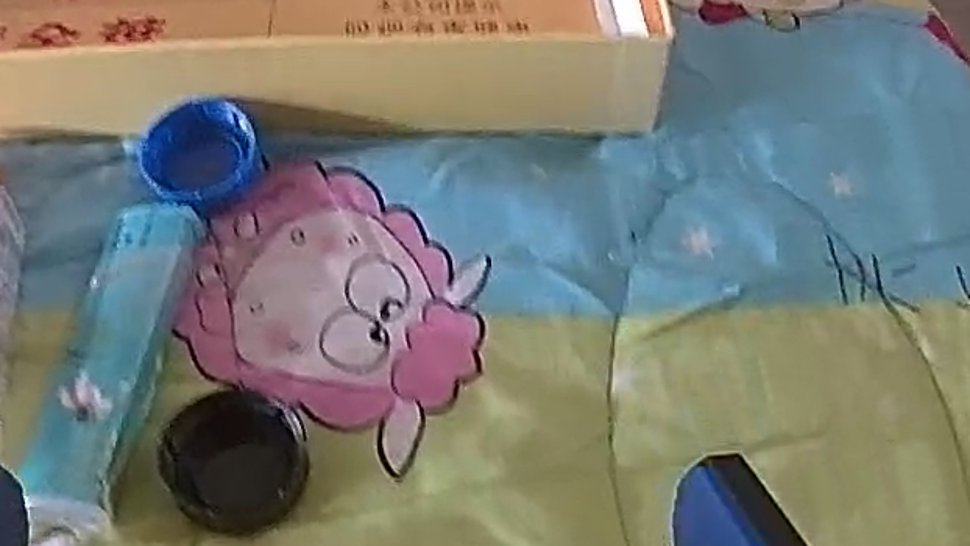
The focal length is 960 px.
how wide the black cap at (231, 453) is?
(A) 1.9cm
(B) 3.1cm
B
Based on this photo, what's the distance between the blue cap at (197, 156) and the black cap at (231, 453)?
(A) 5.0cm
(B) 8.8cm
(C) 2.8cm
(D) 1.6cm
B
